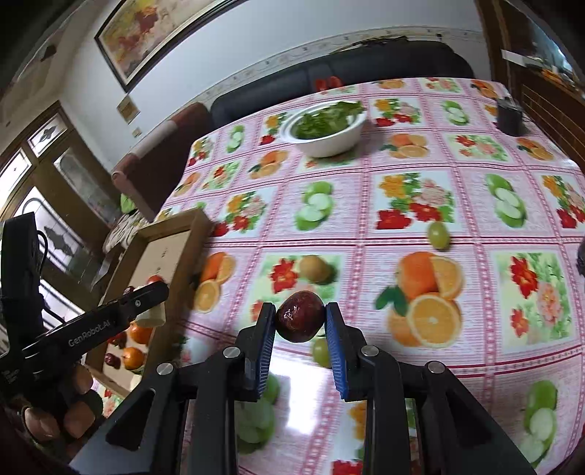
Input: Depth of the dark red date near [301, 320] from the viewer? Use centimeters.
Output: It's 10.9 cm away.
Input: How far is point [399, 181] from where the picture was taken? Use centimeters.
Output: Approximately 25.1 cm.
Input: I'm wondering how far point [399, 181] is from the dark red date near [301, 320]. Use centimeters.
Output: Estimated: 22.4 cm.
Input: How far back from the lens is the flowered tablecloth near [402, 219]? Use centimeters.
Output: I'd estimate 21.8 cm.
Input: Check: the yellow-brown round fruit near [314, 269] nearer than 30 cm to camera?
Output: yep
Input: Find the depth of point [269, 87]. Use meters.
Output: The depth is 1.187 m.
